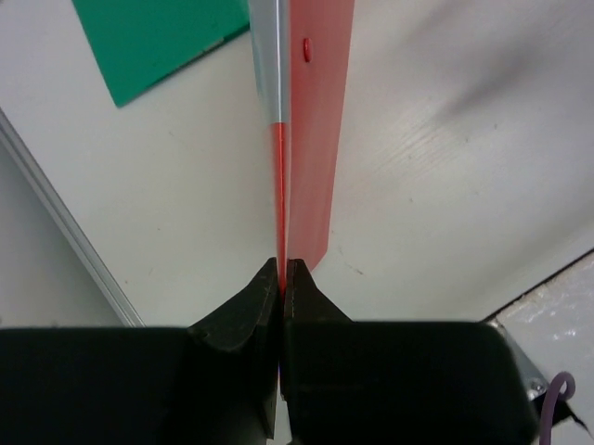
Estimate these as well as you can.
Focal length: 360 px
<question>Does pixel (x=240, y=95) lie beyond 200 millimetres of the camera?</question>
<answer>Yep.</answer>
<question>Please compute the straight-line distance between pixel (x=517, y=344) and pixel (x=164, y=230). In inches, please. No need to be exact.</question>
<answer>Close to 16 inches.</answer>
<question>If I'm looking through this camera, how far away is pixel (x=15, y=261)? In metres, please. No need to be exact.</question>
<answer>Close to 0.48 metres.</answer>
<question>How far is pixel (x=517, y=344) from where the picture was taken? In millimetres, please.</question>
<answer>About 372 millimetres from the camera.</answer>
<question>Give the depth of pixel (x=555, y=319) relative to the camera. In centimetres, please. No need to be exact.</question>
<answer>Roughly 36 centimetres from the viewpoint.</answer>
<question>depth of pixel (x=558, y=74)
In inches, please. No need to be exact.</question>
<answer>Its depth is about 14 inches.</answer>
